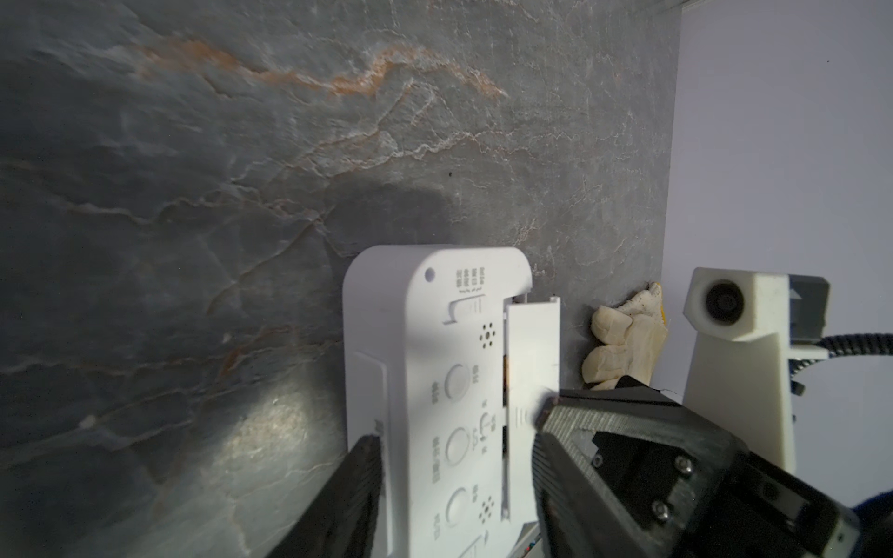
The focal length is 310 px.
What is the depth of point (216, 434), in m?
0.101
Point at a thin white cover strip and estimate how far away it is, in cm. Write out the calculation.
Pixel: (531, 347)
Opposite edges: (530, 522), (533, 303)
Size in pixels = √((533 - 530)² + (522 - 303)²) = 219 px
Actual size ≈ 9.2 cm
Distance from the camera = focal length × actual size / size in pixels = 310 × 9.2 / 219 = 13.0 cm
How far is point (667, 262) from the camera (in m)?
0.570
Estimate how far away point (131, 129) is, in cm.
8.3
